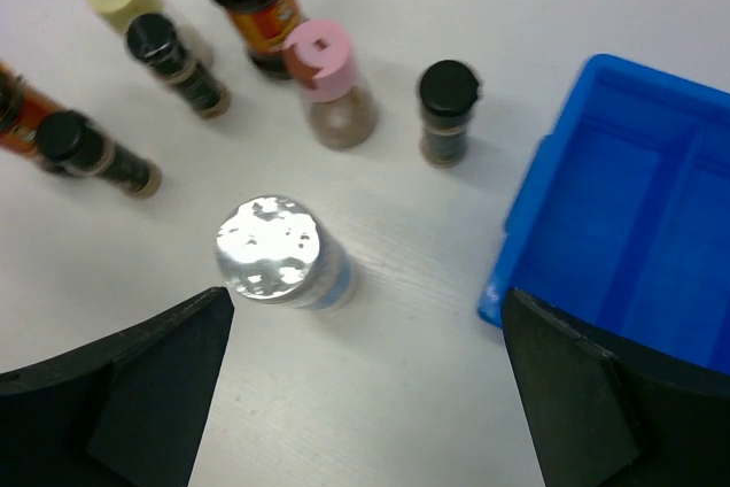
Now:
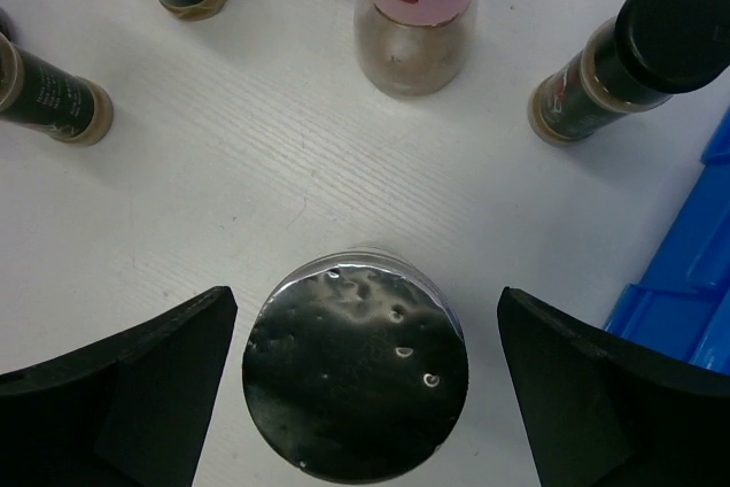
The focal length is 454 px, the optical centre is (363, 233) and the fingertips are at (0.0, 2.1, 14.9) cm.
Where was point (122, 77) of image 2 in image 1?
[167, 155]
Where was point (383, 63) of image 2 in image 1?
[321, 129]
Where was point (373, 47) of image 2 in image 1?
[314, 120]
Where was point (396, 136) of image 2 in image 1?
[337, 173]
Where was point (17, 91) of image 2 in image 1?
[110, 161]
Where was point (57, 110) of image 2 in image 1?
[130, 173]
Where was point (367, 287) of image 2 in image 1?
[270, 206]
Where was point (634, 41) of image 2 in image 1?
[427, 97]
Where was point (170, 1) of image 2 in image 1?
[196, 108]
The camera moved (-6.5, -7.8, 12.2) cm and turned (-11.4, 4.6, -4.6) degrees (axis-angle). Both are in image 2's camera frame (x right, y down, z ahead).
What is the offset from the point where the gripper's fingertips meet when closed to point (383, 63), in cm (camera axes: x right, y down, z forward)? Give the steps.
In image 1: (321, 129)
Lens distortion: small
With the camera's turn undone = (321, 129) rotated by (11.4, -4.6, 4.6) degrees = (293, 21)
Disparity in x = 293 − 383 = -90 px
Pixels from centre = 293 − 363 = -70 px
Depth = (focal length × move right − pixels from centre × move ahead) ÷ disparity = (454 × (-6.5) − (-70) × 12.2) ÷ (-90) = (-2951 − (-854)) ÷ (-90) = -2097 ÷ (-90) = 23.3 cm
Right of the camera = (x − centre x) × depth ÷ focal length = (383 − 363) × 23.3 ÷ 454 = 1.0 cm
Down from the camera = (y − centre y) × depth ÷ focal length = (63 − 233) × 23.3 ÷ 454 = -8.7 cm
From the fingertips = (right, down, depth) − fingertips = (1.0, -8.7, 23.3) − (0.0, 2.1, 14.9) = (1.0, -10.8, 8.4) cm
Between the fingers? no
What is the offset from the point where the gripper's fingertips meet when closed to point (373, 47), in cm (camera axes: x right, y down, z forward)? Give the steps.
In image 1: (314, 120)
Lens distortion: small
With the camera's turn undone = (314, 120) rotated by (11.4, -4.6, 4.6) degrees = (285, 10)
Disparity in x = 285 − 373 = -88 px
Pixels from centre = 285 − 363 = -78 px
Depth = (focal length × move right − pixels from centre × move ahead) ÷ disparity = (454 × (-6.5) − (-78) × 12.2) ÷ (-88) = (-2951 − (-951.6)) ÷ (-88) = -1999.4 ÷ (-88) = 22.7 cm
Right of the camera = (x − centre x) × depth ÷ focal length = (373 − 363) × 22.7 ÷ 454 = 0.5 cm
Down from the camera = (y − centre y) × depth ÷ focal length = (47 − 233) × 22.7 ÷ 454 = -9.3 cm
From the fingertips = (right, down, depth) − fingertips = (0.5, -9.3, 22.7) − (0.0, 2.1, 14.9) = (0.5, -11.4, 7.8) cm
Between the fingers? no
